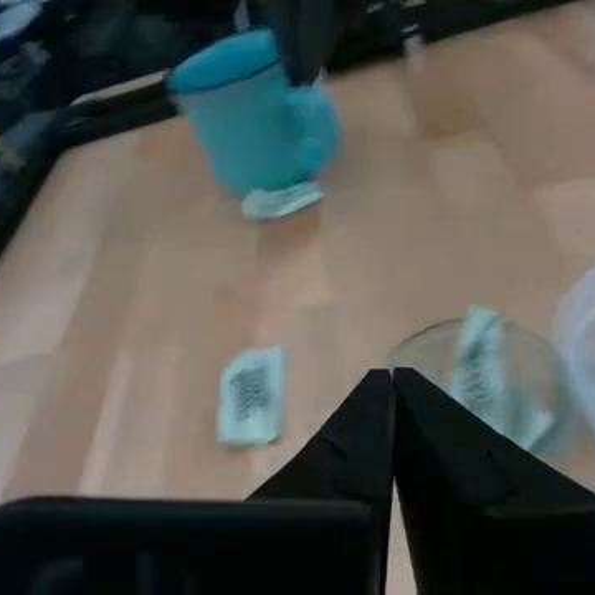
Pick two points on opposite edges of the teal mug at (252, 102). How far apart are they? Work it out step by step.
Actual size ≈ 12.8 cm
Opposite edges: (220, 42), (297, 183)
Size in the image = √((297 - 220)² + (183 - 42)²) = 161 px
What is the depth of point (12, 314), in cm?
39.8
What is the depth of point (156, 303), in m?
0.36
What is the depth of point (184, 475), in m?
0.26
